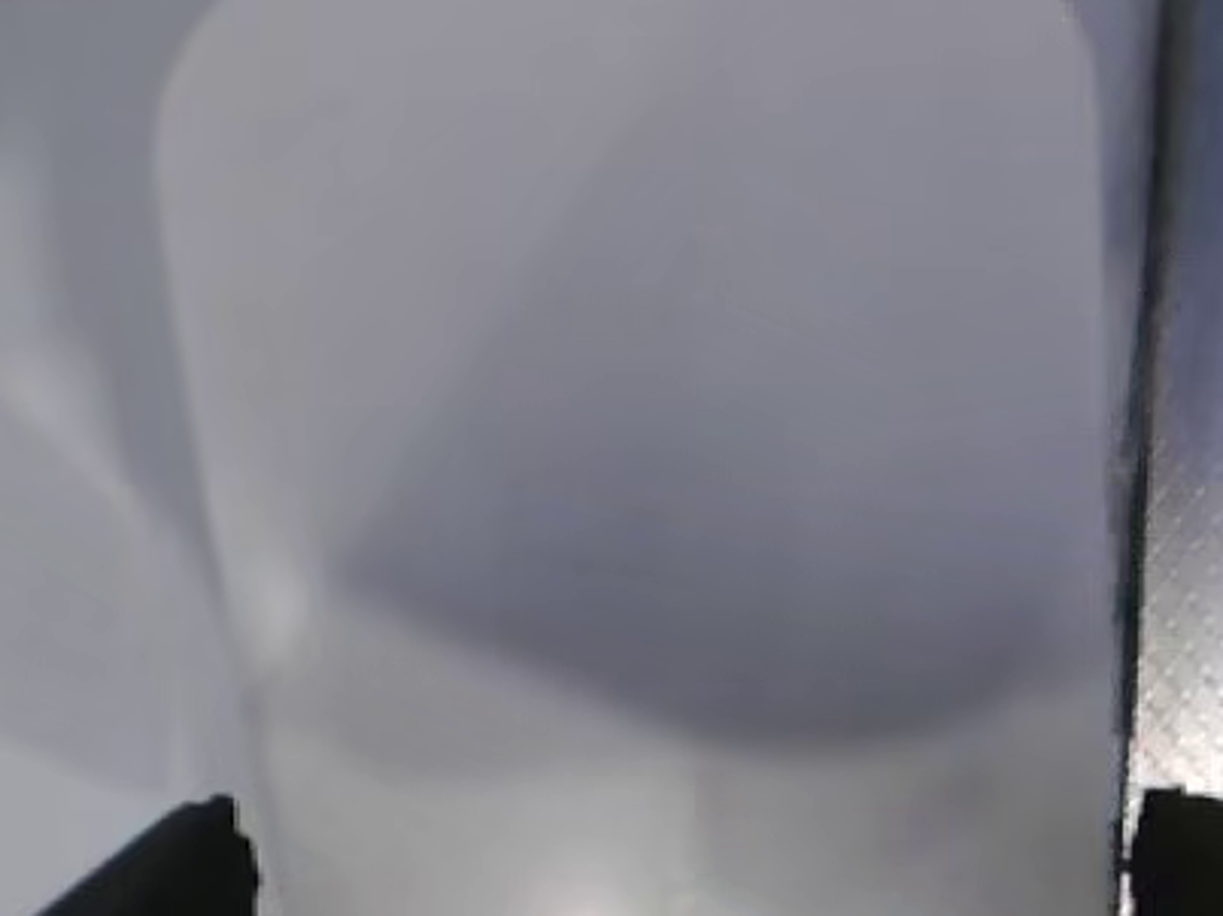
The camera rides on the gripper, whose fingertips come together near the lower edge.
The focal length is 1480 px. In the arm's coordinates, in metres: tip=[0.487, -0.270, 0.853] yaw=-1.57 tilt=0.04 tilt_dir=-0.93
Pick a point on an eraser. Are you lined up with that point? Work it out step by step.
Eraser: pixel (638, 483)
Where the gripper would land: (672, 718)
Gap right in the image ≈ -0.004 m
Gap up in the image ≈ 0.026 m
Image right, in the arm's axes = (cos(yaw), sin(yaw)) = (cos(-1.57), sin(-1.57)) = (0.001, -1.000)
Image up, in the arm's axes = (-sin(yaw), cos(yaw)) = (1.000, 0.001)
Move = gap right × image right + gap up × image up = -0.004 × (0.001, -1.000) + 0.026 × (1.000, 0.001) = (0.026, 0.004) m
Target = tip + move = (0.487, -0.270) + (0.026, 0.004) = (0.513, -0.266) m
Length of the move = √(0.026² + 0.004²) = 0.026 m
Lined up (within 0.02 m)? 0.026 ≥ 0.02, so no
